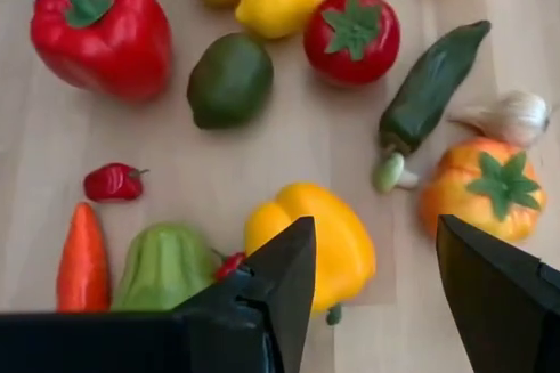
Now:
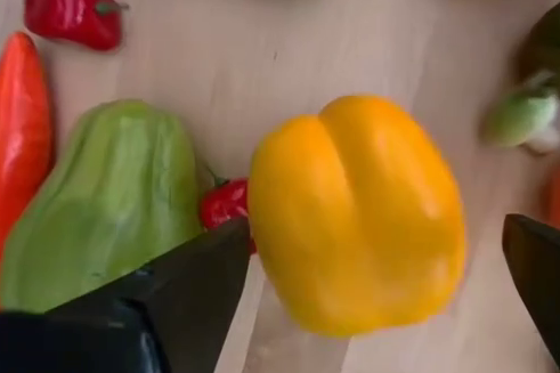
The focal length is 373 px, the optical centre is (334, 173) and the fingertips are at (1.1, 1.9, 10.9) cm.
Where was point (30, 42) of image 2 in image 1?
[88, 207]
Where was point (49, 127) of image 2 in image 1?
[105, 257]
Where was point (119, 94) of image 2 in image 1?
[148, 222]
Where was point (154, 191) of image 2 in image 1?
[188, 271]
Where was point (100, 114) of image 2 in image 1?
[147, 233]
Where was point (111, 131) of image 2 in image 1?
[156, 241]
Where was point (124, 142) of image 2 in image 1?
[166, 245]
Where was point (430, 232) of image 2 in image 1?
[353, 253]
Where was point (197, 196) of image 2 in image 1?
[214, 269]
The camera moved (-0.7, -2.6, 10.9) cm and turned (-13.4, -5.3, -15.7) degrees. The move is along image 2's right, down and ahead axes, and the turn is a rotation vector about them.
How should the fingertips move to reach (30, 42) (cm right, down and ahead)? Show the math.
Same point in image 1: (88, 207)
Lens distortion: small
Without the rotation = (88, 207) rotated by (13.4, 5.3, 15.7) degrees = (141, 59)
Disparity in x = 141 - 30 = 111 px
Pixels from centre = 141 - 334 = -193 px
Depth = (focal length * move right - pixels from centre * move ahead) / disparity = (373 * (-0.7) - (-193) * 10.9) / 111 = (-261.1 - (-2103.7)) / 111 = 1842.6 / 111 = 16.6 cm
Right of the camera: about -13.7 cm
Down from the camera: about -5.9 cm
Offset = (right, down, depth) - fingertips = (-13.7, -5.9, 16.6) - (1.1, 1.9, 10.9) = (-14.8, -7.8, 5.7) cm
Between the fingers? no
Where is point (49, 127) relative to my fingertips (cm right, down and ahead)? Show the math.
Same point in image 1: (105, 257)
Lens distortion: small
Without the rotation = (105, 257) rotated by (13.4, 5.3, 15.7) degrees = (149, 111)
Disparity in x = 149 - 49 = 100 px
Pixels from centre = 149 - 334 = -185 px
Depth = (focal length * move right - pixels from centre * move ahead) / disparity = (373 * (-0.7) - (-185) * 10.9) / 100 = (-261.1 - (-2016.5)) / 100 = 1755.4 / 100 = 17.6 cm
Right of the camera: about -13.6 cm
Down from the camera: about -2.2 cm
Offset = (right, down, depth) - fingertips = (-13.6, -2.2, 17.6) - (1.1, 1.9, 10.9) = (-14.7, -4.1, 6.7) cm
Between the fingers? no
